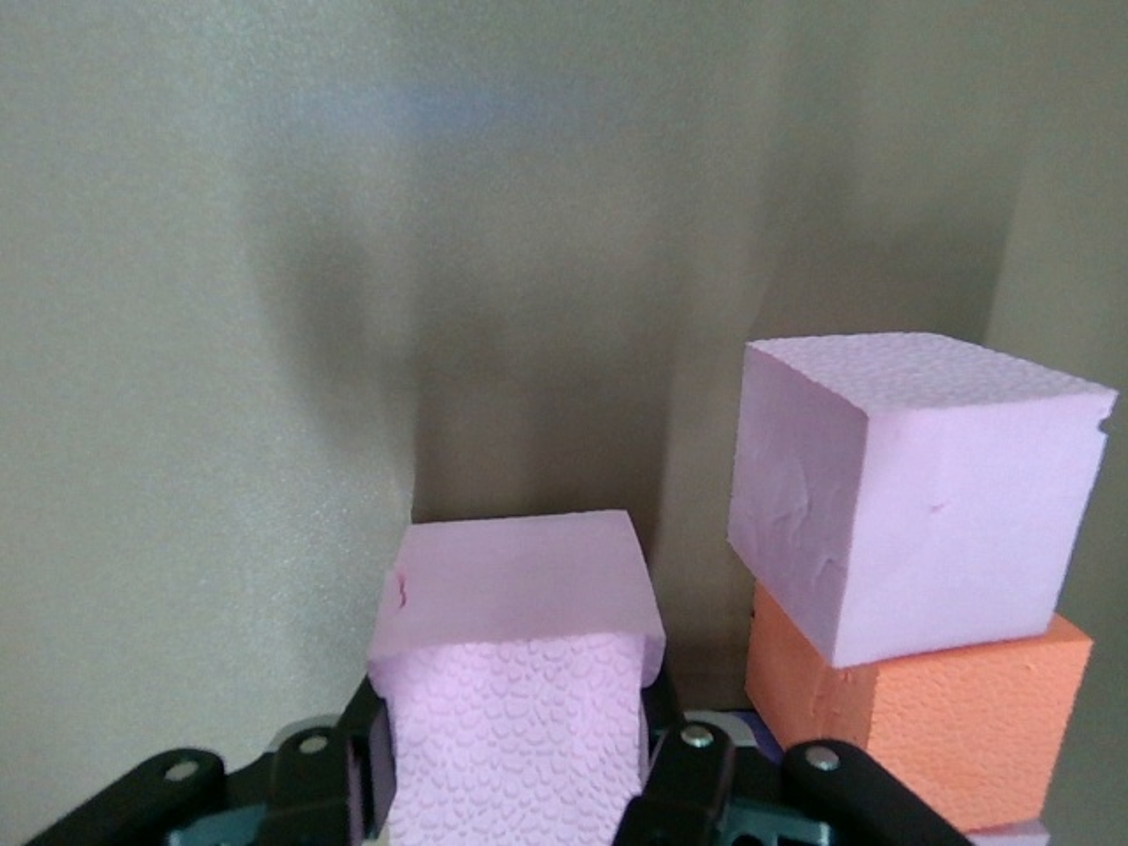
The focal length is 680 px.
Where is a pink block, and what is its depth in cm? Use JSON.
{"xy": [512, 688], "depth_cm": 13.1}
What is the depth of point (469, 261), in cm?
16.7
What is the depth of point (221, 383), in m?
0.167
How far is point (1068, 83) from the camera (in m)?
0.180
